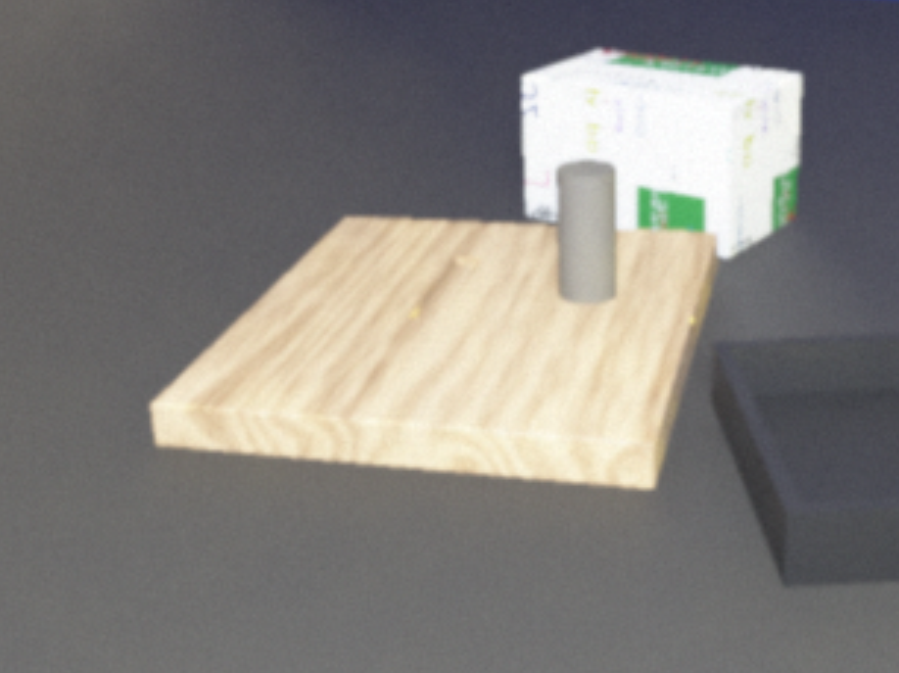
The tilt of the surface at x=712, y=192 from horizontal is 90 deg.
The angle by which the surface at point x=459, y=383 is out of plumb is 90 deg.
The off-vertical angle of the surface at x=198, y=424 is 1 deg.
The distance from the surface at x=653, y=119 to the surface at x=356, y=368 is 171 millimeters.
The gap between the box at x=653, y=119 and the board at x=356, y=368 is 8 millimeters.
